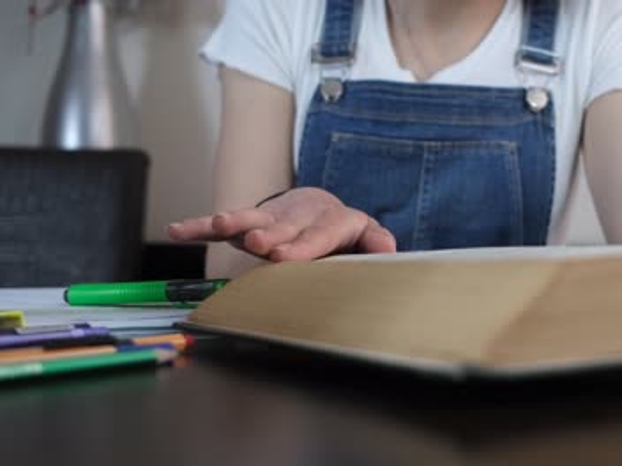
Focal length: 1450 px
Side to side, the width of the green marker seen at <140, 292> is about 14 mm.
